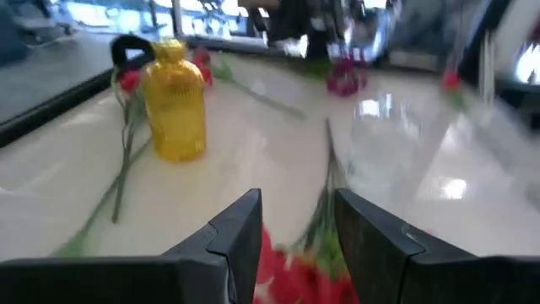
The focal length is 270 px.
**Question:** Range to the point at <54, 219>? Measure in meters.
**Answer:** approx. 0.241m

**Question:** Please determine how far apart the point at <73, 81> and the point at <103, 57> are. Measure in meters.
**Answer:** approx. 0.753m

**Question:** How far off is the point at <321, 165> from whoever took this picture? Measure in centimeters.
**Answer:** approx. 34.6cm

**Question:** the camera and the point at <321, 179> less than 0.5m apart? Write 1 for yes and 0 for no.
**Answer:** 1

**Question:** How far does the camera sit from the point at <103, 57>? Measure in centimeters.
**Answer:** approx. 301.1cm

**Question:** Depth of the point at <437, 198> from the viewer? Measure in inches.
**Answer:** approx. 12.3in

